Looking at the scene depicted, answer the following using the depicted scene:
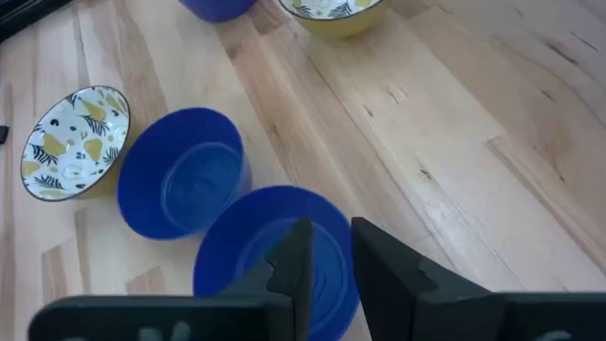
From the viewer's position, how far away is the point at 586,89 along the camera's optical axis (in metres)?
0.249

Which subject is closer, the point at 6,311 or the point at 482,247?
the point at 482,247

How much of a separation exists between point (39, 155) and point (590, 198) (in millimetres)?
469

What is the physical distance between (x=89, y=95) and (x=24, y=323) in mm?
225

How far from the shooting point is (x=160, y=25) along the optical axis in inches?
16.39

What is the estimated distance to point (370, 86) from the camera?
0.984ft

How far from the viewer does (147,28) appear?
42.1 cm

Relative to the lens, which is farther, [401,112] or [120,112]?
[120,112]

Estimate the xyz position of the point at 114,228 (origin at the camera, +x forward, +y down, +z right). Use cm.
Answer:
(30.9, 5.7, -18.5)

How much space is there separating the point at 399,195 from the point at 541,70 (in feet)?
0.527

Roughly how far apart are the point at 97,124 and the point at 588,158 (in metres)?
0.444

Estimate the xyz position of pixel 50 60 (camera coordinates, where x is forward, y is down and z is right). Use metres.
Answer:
(0.448, -0.158, -0.362)

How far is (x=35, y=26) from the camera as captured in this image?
492 mm

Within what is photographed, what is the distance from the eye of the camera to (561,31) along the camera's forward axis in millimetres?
273

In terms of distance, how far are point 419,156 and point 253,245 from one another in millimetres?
155

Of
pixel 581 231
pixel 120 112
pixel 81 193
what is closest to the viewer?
pixel 581 231

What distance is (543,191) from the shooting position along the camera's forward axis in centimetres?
22.8

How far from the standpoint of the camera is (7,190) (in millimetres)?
367

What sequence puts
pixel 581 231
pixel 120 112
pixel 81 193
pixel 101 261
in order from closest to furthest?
pixel 581 231 → pixel 81 193 → pixel 101 261 → pixel 120 112

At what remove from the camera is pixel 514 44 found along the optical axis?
27.9 centimetres

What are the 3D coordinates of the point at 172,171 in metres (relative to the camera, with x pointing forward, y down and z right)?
(0.312, 0.001, -0.129)

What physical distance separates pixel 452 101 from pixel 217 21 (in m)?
0.285

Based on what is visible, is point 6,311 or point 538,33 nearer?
point 538,33
